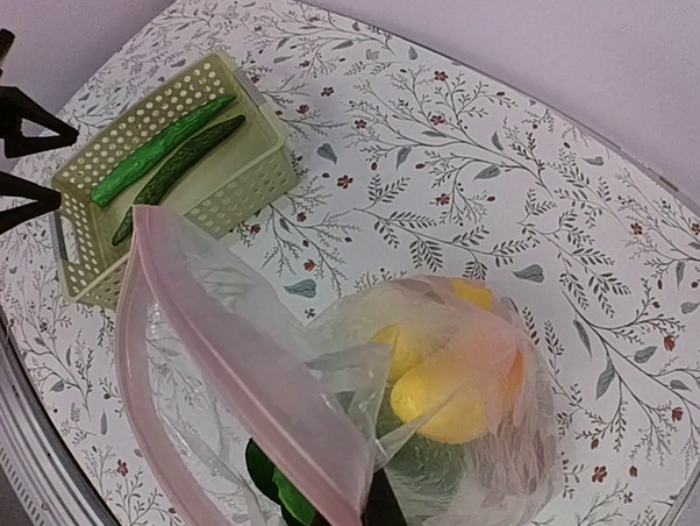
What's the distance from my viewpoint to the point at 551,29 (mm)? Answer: 339 millimeters
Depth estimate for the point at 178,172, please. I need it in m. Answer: 0.455 meters
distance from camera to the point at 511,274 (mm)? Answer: 363 millimeters
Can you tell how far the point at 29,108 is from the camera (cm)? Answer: 23.2 centimeters
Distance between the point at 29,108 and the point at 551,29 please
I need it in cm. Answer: 50.6 centimeters
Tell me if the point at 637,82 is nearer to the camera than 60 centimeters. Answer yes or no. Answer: Yes
